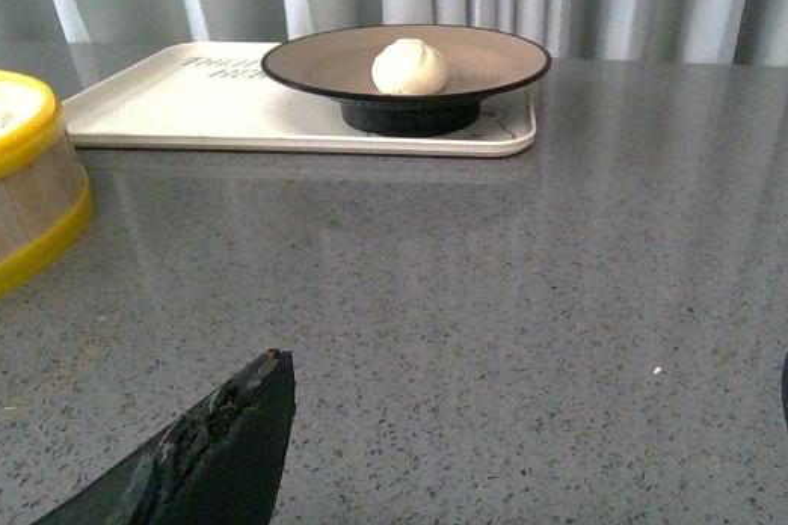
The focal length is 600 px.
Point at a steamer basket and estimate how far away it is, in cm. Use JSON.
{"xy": [41, 187], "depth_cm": 30.1}
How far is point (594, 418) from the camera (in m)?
0.223
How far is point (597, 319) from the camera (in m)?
0.275
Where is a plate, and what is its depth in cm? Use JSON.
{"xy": [491, 61], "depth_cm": 52.7}
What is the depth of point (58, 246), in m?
0.313
